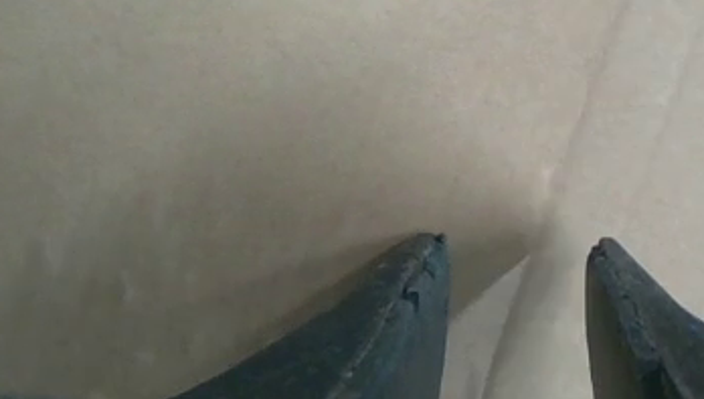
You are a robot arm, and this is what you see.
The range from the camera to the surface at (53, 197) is 0.122 m.
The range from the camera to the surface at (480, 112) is 0.141 m.
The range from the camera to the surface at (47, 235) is 0.123 m.
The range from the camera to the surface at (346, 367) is 0.091 m.
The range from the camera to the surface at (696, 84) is 0.160 m.
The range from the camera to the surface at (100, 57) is 0.117 m.
